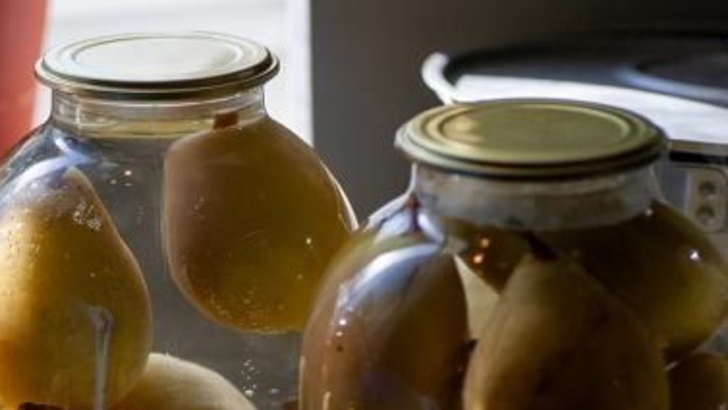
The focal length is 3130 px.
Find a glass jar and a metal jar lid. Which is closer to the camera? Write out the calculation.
Glass jar: at (145, 376), depth ≈ 112.6 cm
Metal jar lid: at (532, 140), depth ≈ 101.0 cm
Compare the depths: 101.0 < 112.6
Answer: metal jar lid
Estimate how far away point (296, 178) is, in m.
1.12
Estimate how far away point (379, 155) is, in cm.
146.8
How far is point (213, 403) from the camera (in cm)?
113.0
